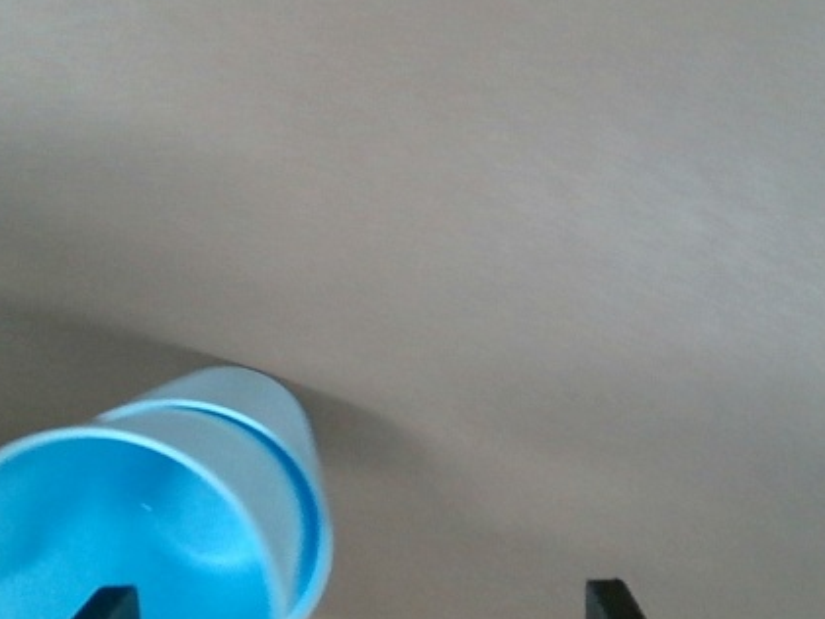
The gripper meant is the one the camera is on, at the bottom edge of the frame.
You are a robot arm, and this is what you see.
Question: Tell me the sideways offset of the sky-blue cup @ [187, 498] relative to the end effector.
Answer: Should be 68 millimeters to the left.

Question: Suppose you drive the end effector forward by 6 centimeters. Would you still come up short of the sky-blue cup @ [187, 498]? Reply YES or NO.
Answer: YES.

